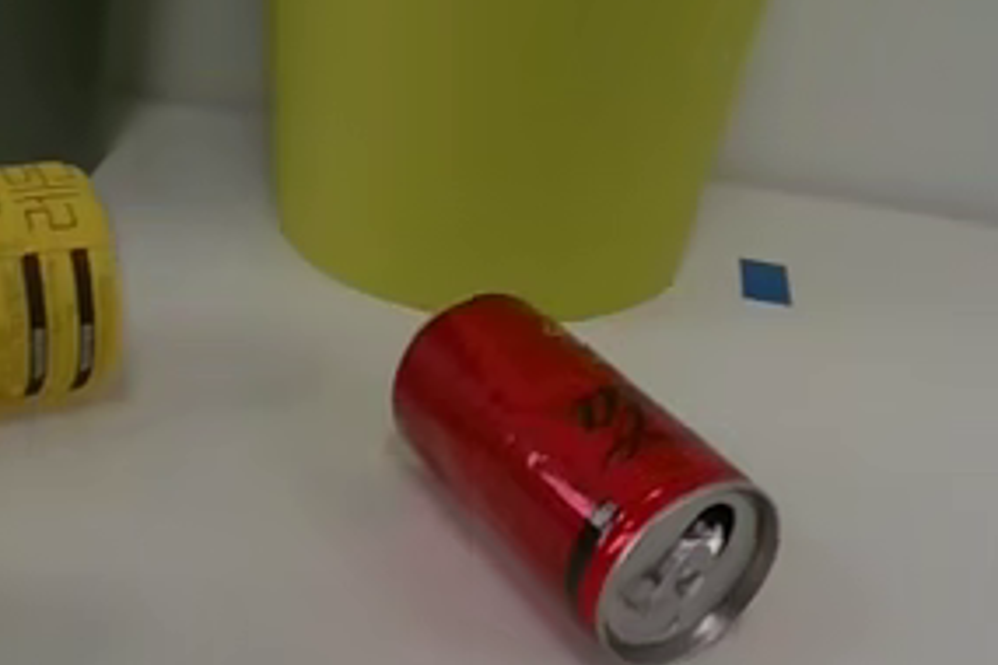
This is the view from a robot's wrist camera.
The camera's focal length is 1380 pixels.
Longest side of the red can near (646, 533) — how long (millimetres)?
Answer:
About 111 mm.
